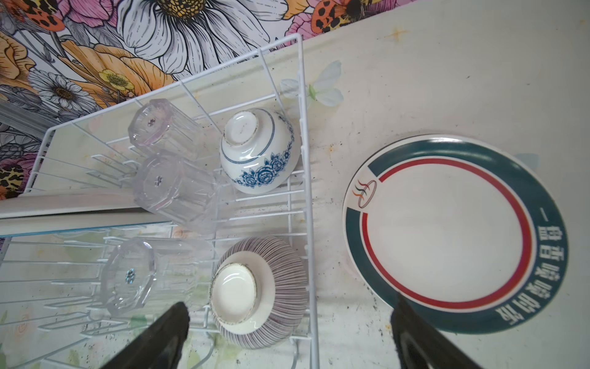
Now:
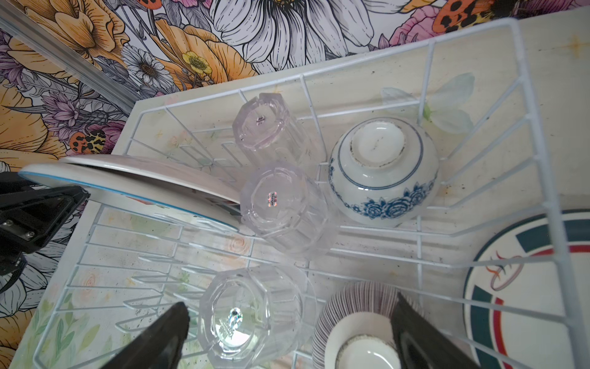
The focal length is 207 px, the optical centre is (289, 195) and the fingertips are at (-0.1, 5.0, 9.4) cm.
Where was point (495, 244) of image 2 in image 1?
[356, 176]
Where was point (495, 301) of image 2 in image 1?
[362, 216]
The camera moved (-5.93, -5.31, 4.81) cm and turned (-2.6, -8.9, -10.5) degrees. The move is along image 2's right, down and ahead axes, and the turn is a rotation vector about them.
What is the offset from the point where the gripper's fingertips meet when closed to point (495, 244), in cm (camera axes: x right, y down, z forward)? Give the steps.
Same point in image 1: (356, 176)
Lens distortion: small
With the camera's turn undone = (356, 176) rotated by (2.6, 8.9, 10.5) degrees = (397, 181)
Disparity in x = 397 - 495 = -98 px
Pixels from centre = 397 - 289 = 108 px
Depth = (focal length * move right - pixels from centre * move ahead) / disparity = (207 * (-5.93) - 108 * 4.81) / (-98) = (-1227.51 - 519.48) / (-98) = -1746.99 / (-98) = 17.8 cm
Right of the camera ~ 17.8 cm
Down from the camera ~ 3.9 cm
From the fingertips = (right, down, depth) - fingertips = (17.8, 3.9, 17.8) - (-0.1, 5.0, 9.4) = (17.9, -1.1, 8.4) cm
Between the fingers? no
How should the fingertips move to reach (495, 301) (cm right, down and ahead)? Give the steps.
Same point in image 1: (362, 216)
Lens distortion: small
With the camera's turn undone = (362, 216) rotated by (2.6, 8.9, 10.5) degrees = (395, 225)
Disparity in x = 395 - 495 = -100 px
Pixels from centre = 395 - 289 = 106 px
Depth = (focal length * move right - pixels from centre * move ahead) / disparity = (207 * (-5.93) - 106 * 4.81) / (-100) = (-1227.51 - 509.86) / (-100) = -1737.37 / (-100) = 17.4 cm
Right of the camera ~ 17.4 cm
Down from the camera ~ 8.3 cm
From the fingertips = (right, down, depth) - fingertips = (17.4, 8.3, 17.4) - (-0.1, 5.0, 9.4) = (17.5, 3.3, 8.0) cm
Between the fingers? no
